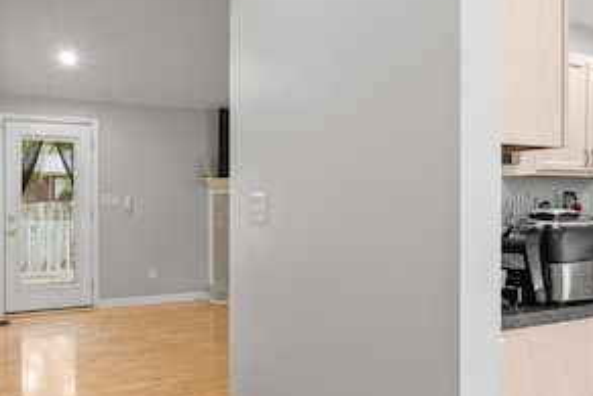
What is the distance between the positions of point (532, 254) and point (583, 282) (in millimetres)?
196

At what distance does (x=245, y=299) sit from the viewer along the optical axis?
9.70 feet

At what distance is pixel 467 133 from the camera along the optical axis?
1440mm

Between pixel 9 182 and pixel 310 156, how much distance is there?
5.69m

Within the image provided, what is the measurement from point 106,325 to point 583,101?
4.82 m

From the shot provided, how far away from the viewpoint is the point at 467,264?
1435 millimetres

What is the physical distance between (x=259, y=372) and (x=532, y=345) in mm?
1446

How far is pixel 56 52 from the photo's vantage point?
20.6 feet

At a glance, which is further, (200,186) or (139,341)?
(200,186)

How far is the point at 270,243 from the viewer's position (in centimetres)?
267

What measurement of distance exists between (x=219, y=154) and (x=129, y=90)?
4.07 ft

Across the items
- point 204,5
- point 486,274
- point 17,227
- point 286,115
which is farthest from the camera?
point 17,227

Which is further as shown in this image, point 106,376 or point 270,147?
point 106,376

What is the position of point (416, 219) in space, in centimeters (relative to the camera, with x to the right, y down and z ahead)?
(32, 6, 162)

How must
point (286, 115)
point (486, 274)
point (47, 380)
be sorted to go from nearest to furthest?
point (486, 274), point (286, 115), point (47, 380)

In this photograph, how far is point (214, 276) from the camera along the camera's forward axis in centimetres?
771

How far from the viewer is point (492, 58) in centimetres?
146

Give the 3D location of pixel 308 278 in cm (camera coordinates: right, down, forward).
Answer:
(6, 29, 230)

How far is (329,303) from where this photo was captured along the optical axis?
212cm

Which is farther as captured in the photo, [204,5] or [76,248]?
[76,248]

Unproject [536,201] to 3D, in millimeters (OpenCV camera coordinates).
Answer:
(1647, 19, 4039)

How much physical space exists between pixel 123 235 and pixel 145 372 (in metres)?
3.11

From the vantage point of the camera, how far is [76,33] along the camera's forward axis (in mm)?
5958
